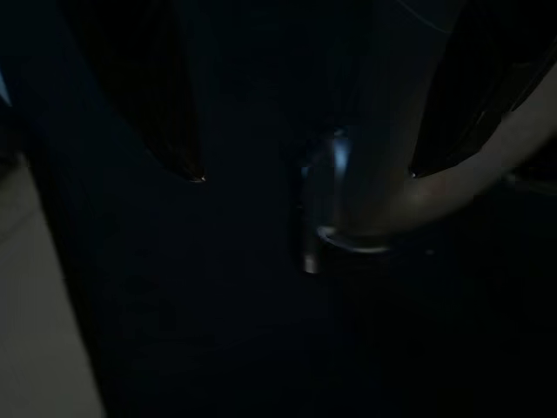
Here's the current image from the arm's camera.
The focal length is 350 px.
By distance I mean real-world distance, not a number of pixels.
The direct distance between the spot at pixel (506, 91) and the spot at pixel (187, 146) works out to 7.6 centimeters.
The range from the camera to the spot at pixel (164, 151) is 8.8 centimeters.
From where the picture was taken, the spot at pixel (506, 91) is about 7.1 centimeters away.
